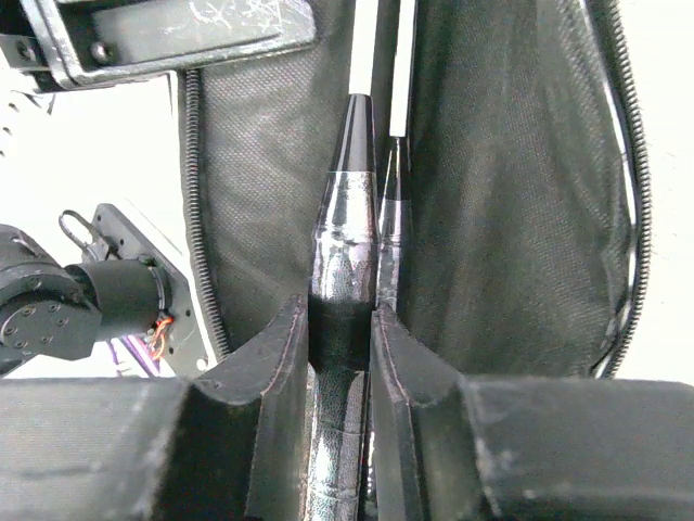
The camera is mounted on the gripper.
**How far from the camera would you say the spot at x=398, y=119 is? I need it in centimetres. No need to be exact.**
16 centimetres.

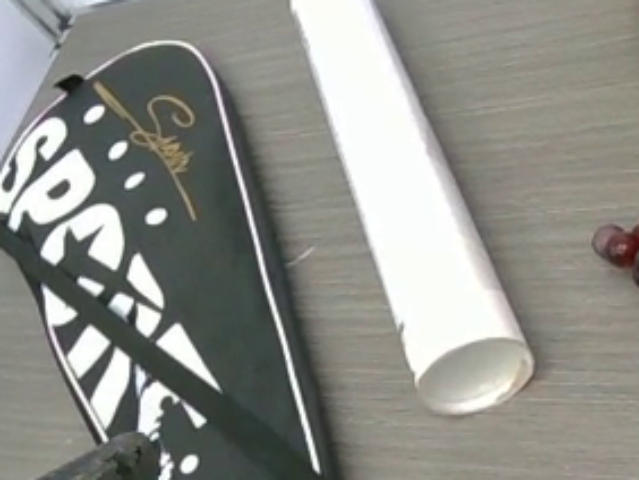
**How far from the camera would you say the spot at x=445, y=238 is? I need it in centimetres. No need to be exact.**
51 centimetres.

